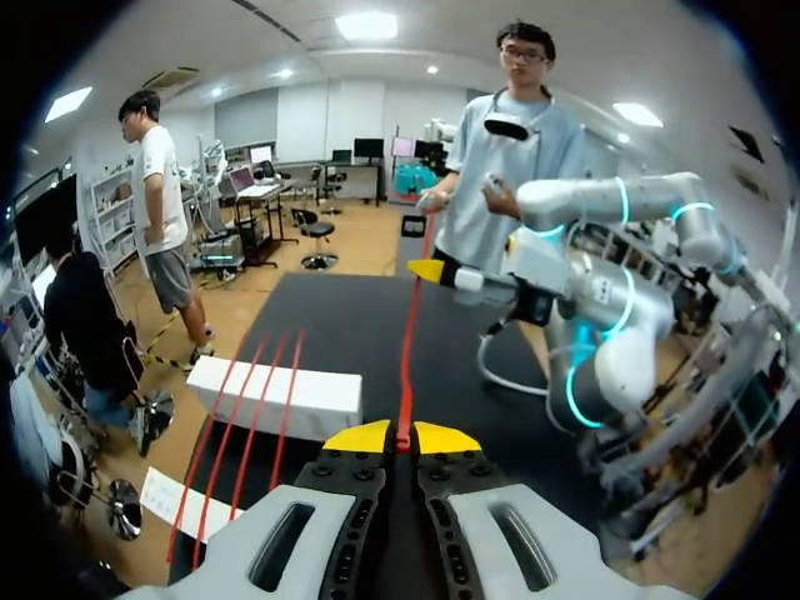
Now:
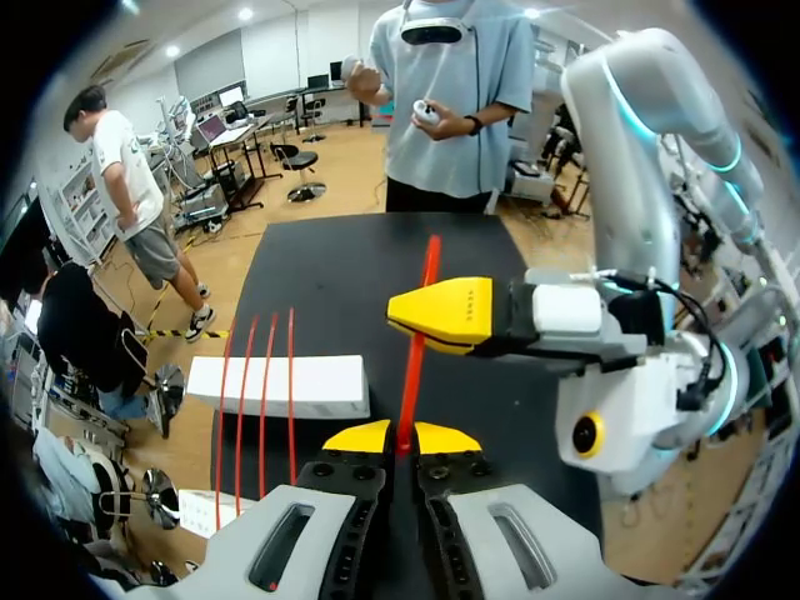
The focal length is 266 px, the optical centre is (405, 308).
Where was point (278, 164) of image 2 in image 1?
[296, 229]
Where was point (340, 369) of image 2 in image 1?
[340, 384]
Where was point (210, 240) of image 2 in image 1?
[222, 287]
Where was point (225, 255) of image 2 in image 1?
[234, 305]
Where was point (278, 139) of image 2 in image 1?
[298, 206]
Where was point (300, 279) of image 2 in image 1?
[310, 320]
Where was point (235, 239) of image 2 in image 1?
[246, 292]
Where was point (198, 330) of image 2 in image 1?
hidden
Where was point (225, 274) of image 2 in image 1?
[231, 322]
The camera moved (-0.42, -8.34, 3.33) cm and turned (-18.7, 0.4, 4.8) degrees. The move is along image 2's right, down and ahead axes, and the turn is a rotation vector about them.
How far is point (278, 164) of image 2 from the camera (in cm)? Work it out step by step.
Match in image 1: (296, 229)
Lens distortion: too large to triangulate
Depth ~ 268.8 cm
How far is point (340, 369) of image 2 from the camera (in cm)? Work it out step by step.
Match in image 1: (340, 384)
Lens distortion: small
With the camera's turn undone = (340, 384) rotated by (18.7, -0.4, -4.8) degrees = (343, 300)
Disparity in y = 300 - 369 = -69 px
Pixels from centre = 300 - 308 = -8 px
Depth = (focal length * move down - pixels from centre * move ahead) / disparity = (266 * (-8.34) - (-8) * 3.33) / (-69) = (-2218.44 - (-26.64)) / (-69) = -2191.8 / (-69) = 31.8 cm
